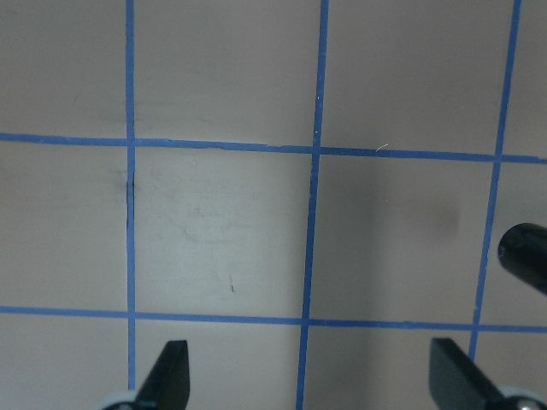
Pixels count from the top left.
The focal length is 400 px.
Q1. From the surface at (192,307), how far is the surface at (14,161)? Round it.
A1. Best guess: 12 inches.

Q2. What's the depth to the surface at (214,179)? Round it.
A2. Approximately 20 inches.

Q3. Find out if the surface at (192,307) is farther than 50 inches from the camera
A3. Nope

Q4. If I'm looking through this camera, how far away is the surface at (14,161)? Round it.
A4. It's roughly 20 inches from the lens.

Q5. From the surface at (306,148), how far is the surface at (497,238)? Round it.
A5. approx 11 inches

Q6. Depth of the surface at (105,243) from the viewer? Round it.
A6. It's roughly 21 inches from the lens.

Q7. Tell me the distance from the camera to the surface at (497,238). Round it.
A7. Its depth is about 21 inches.

